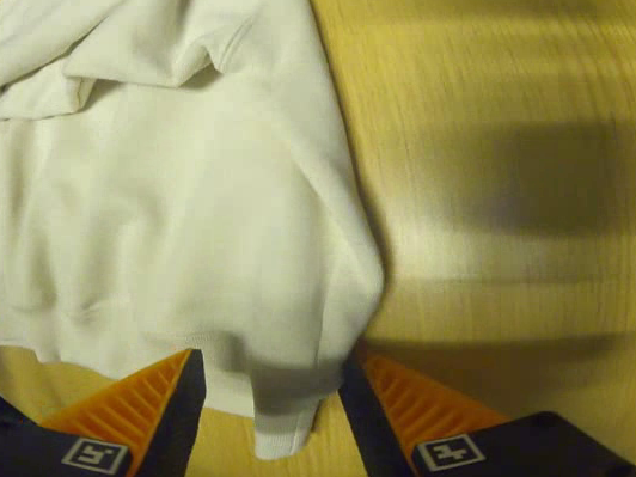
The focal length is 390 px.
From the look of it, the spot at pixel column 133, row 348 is 7.3 in from the camera.
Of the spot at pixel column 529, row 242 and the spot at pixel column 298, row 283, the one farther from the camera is the spot at pixel column 298, row 283.
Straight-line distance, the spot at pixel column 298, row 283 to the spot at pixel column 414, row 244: 1.8 in.
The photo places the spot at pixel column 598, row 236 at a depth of 4.3 in.
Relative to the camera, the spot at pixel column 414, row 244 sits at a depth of 5.3 in.
